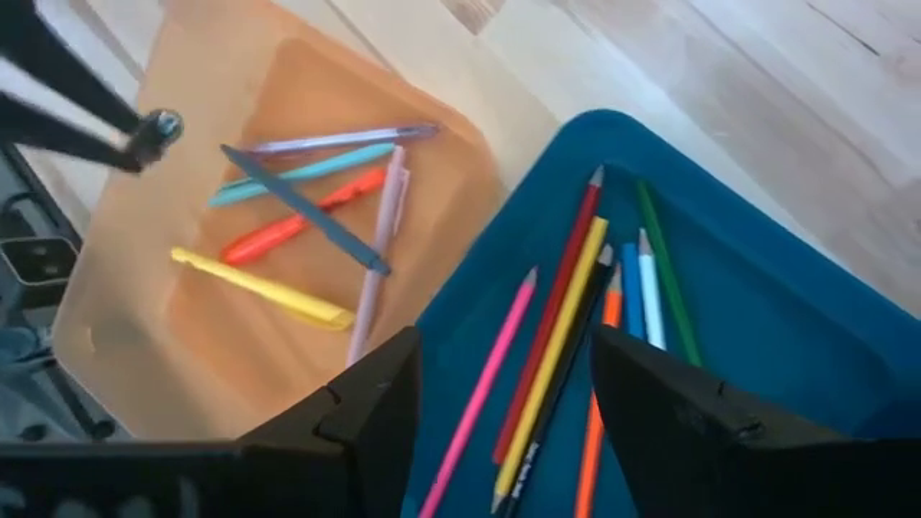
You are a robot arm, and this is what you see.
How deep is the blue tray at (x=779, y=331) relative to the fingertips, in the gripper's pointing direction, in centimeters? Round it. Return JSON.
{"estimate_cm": 10}
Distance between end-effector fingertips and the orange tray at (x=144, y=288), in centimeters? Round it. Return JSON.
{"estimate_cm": 33}
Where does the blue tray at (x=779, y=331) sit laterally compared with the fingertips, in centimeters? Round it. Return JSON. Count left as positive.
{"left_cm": -14}
